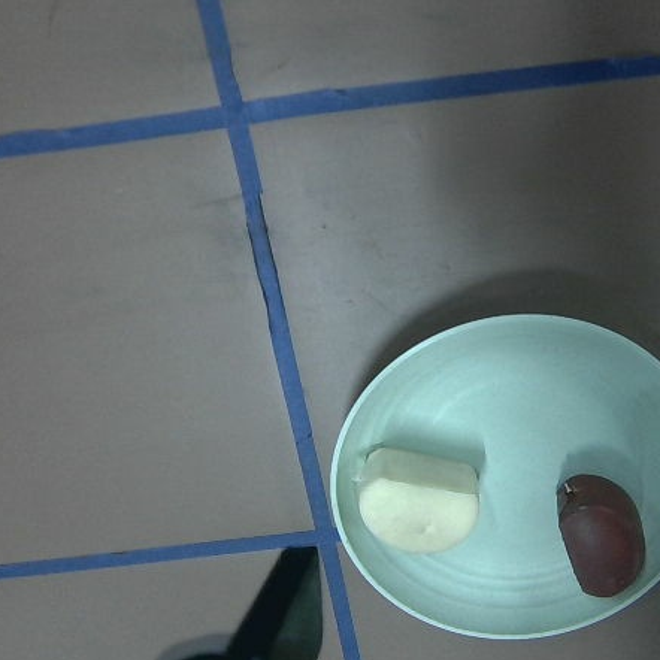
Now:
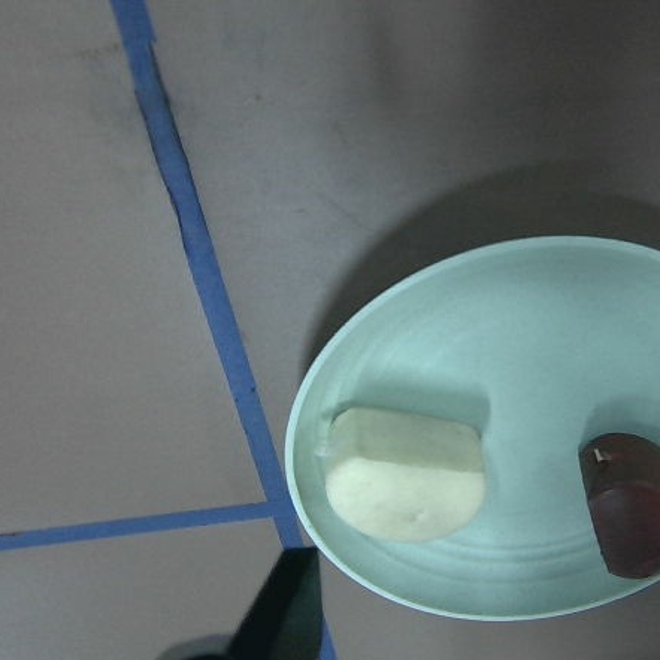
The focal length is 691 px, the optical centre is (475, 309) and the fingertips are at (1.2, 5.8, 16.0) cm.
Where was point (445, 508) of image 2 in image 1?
[447, 522]
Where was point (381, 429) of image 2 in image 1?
[401, 461]
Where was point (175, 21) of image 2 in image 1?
[275, 181]
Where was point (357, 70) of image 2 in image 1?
[389, 208]
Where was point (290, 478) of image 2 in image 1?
[333, 499]
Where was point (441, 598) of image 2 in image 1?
[449, 616]
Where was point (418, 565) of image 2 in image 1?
[433, 588]
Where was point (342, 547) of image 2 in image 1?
[371, 563]
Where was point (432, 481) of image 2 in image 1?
[437, 499]
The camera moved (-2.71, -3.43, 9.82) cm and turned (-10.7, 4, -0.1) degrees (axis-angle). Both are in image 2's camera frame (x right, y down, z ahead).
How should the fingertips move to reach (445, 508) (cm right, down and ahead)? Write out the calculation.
Match in image 1: (447, 522)
Lens distortion: small
Without the rotation = (447, 522) rotated by (10.7, -4, 0.1) degrees = (400, 387)
Disparity in y = 387 − 508 = -121 px
Pixels from centre = 387 − 309 = 78 px
Depth = (focal length × move down − pixels from centre × move ahead) / disparity = (691 × (-3.43) − 78 × 9.82) / (-121) = (-2370.13 − 765.96) / (-121) = -3136.09 / (-121) = 25.9 cm
Right of the camera = (x − centre x) × depth / focal length = (445 − 475) × 25.9 / 691 = -1.1 cm
Down from the camera = (y − centre y) × depth / focal length = (508 − 309) × 25.9 / 691 = 7.5 cm
From the fingertips = (right, down, depth) − fingertips = (-1.1, 7.5, 25.9) − (1.2, 5.8, 16.0) = (-2.3, 1.7, 9.9) cm
Between the fingers? no
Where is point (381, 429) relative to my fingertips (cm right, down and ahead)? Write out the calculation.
Match in image 1: (401, 461)
Lens distortion: small
Without the rotation = (401, 461) rotated by (10.7, -4, 0.1) degrees = (354, 330)
Disparity in y = 330 − 429 = -99 px
Pixels from centre = 330 − 309 = 21 px
Depth = (focal length × move down − pixels from centre × move ahead) / disparity = (691 × (-3.43) − 21 × 9.82) / (-99) = (-2370.13 − 206.22) / (-99) = -2576.35 / (-99) = 26.0 cm
Right of the camera = (x − centre x) × depth / focal length = (381 − 475) × 26.0 / 691 = -3.5 cm
Down from the camera = (y − centre y) × depth / focal length = (429 − 309) × 26.0 / 691 = 4.5 cm
From the fingertips = (right, down, depth) − fingertips = (-3.5, 4.5, 26.0) − (1.2, 5.8, 16.0) = (-4.7, -1.3, 10.0) cm
Between the fingers? no
